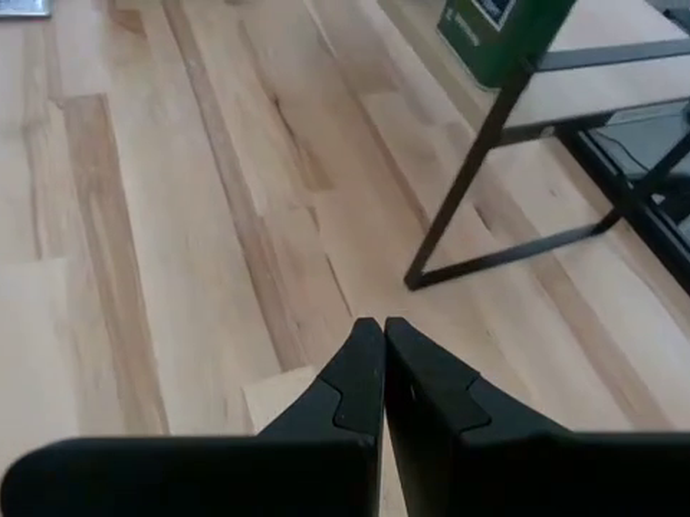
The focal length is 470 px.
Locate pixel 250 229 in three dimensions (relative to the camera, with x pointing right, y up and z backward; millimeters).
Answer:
(-69, 21, -342)

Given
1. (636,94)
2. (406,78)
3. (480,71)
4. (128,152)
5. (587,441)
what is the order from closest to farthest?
1. (587,441)
2. (480,71)
3. (636,94)
4. (128,152)
5. (406,78)

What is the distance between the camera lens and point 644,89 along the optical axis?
26.1 cm

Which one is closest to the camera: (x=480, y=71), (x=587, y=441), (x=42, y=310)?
(x=587, y=441)

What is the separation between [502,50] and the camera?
218mm

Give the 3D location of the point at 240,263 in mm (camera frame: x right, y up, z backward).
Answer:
(-72, -3, -324)

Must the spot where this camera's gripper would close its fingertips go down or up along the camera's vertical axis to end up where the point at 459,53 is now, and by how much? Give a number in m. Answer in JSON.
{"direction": "up", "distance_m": 0.125}

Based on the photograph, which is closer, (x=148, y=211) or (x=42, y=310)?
(x=42, y=310)

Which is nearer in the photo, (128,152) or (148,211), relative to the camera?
(148,211)

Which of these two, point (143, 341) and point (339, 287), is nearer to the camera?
point (143, 341)

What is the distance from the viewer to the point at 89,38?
1.410 feet

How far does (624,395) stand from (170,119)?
1.324 ft

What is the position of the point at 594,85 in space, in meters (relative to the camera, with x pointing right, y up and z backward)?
(0.134, 0.093, -0.252)

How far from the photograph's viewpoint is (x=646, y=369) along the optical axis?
1.106 feet

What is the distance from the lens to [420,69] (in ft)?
1.630

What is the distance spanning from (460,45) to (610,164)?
269mm

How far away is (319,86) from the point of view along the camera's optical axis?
0.449m

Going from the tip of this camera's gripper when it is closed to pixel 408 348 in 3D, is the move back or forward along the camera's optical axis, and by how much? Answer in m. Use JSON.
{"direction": "back", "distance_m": 0.022}

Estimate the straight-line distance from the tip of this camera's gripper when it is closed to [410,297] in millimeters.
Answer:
228

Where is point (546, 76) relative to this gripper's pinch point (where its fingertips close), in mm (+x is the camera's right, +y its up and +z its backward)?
(96, 114, -135)

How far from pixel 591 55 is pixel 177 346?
26.6 centimetres

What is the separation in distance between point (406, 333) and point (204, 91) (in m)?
0.387

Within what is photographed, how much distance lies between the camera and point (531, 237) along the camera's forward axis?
39.0 cm

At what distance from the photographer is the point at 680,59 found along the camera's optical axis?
0.947 feet

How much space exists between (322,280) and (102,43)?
315 millimetres

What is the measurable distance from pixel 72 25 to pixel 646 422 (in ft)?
1.893

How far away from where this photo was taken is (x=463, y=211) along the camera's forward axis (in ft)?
1.283
